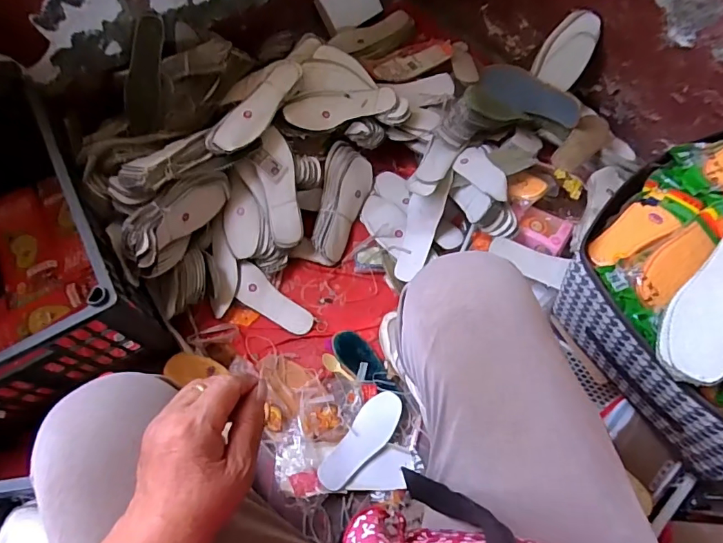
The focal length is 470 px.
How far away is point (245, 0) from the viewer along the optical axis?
39.93 inches

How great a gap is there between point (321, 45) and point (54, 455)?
840mm

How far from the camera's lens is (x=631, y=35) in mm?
888

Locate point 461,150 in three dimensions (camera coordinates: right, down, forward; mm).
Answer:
(189, -227, 881)

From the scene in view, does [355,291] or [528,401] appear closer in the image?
[528,401]

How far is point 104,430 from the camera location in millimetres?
345

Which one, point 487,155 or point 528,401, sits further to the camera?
point 487,155

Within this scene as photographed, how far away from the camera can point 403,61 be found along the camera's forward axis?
104.6 cm

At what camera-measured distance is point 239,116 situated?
0.83m

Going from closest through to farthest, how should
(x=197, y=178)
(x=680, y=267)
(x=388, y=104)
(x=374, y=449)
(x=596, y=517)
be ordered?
(x=596, y=517)
(x=680, y=267)
(x=374, y=449)
(x=197, y=178)
(x=388, y=104)

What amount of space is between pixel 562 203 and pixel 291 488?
670 mm

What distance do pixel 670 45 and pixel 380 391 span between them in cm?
80.6

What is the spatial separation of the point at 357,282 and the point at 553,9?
0.70 meters

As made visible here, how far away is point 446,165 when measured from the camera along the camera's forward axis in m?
0.84

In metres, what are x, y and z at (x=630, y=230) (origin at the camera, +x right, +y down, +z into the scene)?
(0.348, -0.053, 0.603)

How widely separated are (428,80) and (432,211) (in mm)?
310

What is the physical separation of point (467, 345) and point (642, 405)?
0.40 meters

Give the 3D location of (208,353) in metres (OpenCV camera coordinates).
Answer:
(-0.274, 0.146, 0.834)

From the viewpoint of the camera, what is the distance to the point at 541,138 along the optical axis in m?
1.00

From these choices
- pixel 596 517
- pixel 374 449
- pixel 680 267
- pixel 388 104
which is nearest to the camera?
pixel 596 517

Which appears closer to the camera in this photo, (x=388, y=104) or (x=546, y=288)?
(x=546, y=288)

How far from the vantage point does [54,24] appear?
814mm

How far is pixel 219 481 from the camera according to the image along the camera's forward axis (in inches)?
11.23
